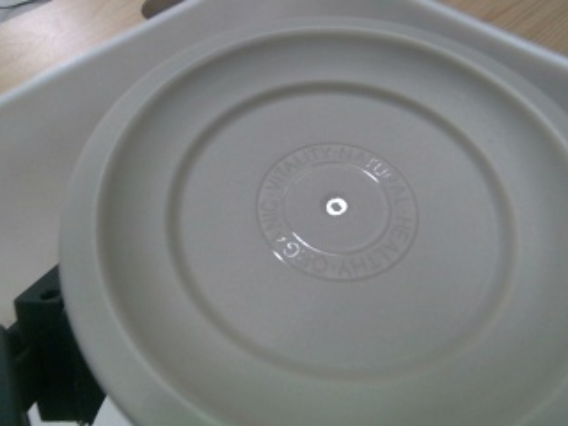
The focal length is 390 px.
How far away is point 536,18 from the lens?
0.263 meters

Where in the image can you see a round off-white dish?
(341,213)

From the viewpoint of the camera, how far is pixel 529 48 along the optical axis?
102 millimetres

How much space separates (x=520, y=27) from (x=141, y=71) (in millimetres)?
258

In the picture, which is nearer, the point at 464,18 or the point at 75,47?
the point at 464,18

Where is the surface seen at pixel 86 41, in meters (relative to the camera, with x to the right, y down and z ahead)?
(-0.145, -0.126, 0.280)

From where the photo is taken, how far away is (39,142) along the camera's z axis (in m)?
0.116

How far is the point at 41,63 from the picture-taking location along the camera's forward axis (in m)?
0.270

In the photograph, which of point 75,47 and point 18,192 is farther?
point 75,47

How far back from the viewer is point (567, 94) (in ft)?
0.328

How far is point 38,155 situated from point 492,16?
0.291 m

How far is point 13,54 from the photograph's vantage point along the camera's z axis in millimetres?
278

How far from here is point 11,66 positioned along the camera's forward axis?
27.0 cm

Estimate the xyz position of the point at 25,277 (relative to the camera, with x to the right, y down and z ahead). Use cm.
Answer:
(-9.4, 2.4, 13.9)

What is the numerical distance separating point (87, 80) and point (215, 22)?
4.7cm

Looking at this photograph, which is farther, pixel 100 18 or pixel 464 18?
pixel 100 18

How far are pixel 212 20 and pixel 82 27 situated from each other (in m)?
0.218

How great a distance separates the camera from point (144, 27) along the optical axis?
118mm
